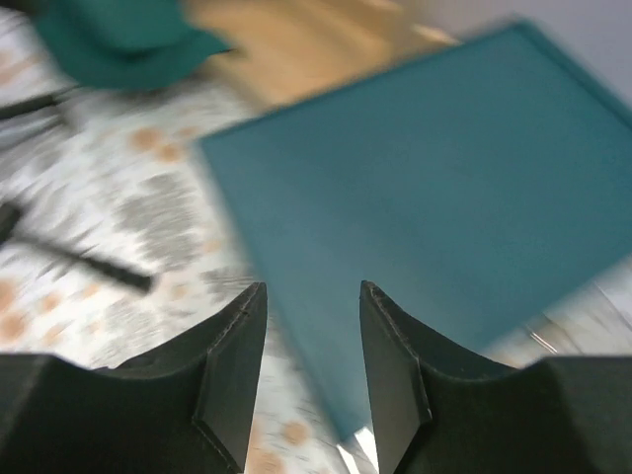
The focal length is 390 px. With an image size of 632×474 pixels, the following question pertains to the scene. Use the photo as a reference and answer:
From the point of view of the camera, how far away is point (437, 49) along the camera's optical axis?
1.112 feet

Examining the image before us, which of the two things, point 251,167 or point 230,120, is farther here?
point 230,120

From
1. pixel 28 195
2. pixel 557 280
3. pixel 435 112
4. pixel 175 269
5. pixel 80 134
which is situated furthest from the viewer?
pixel 80 134

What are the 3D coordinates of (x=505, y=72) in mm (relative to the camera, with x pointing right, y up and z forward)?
(161, 144, 328)

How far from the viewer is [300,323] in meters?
0.234

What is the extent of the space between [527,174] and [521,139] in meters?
0.032

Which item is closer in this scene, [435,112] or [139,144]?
[435,112]

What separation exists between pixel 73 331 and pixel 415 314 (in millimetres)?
344

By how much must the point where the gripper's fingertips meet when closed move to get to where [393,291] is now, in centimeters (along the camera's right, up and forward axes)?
(5.0, -1.3, 9.5)

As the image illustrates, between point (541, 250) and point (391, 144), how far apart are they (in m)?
0.128

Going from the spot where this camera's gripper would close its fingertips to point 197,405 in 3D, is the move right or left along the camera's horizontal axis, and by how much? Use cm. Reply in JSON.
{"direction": "left", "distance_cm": 1.9}

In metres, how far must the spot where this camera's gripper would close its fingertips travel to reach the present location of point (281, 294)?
0.095

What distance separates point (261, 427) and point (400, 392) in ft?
1.041

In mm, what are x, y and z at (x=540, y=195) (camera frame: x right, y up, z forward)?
(161, 33, 277)

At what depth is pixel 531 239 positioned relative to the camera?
262 mm

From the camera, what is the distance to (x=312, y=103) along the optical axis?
1.015ft

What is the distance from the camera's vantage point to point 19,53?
55.2cm

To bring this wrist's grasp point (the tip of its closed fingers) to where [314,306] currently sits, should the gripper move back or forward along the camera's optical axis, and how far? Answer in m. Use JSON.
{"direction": "forward", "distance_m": 0.089}

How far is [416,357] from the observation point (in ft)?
0.251

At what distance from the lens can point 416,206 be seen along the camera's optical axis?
27.1cm

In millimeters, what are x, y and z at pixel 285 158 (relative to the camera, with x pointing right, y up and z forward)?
(-22, 61, 286)

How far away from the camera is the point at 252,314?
114 mm

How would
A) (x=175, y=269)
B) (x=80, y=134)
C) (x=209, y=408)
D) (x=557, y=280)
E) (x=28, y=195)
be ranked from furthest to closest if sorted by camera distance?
(x=80, y=134), (x=28, y=195), (x=175, y=269), (x=557, y=280), (x=209, y=408)

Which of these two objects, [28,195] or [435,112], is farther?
[28,195]

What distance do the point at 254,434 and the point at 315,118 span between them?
0.282 m

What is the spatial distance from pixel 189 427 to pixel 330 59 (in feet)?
1.865

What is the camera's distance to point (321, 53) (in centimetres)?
55.5
